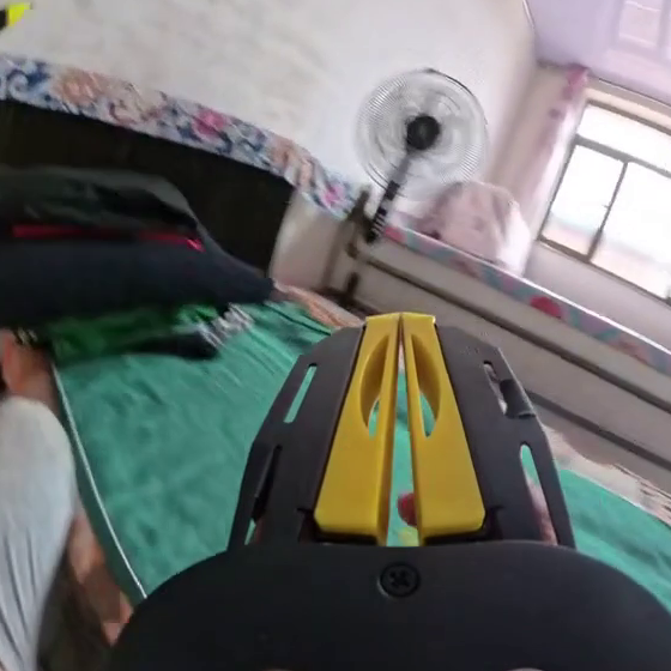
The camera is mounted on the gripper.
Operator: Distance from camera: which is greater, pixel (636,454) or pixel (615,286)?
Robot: Pixel (615,286)
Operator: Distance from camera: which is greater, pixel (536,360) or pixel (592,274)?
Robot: Pixel (592,274)
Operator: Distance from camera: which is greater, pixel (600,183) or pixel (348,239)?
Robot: Pixel (600,183)
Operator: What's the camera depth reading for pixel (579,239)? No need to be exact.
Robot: 2.8 meters
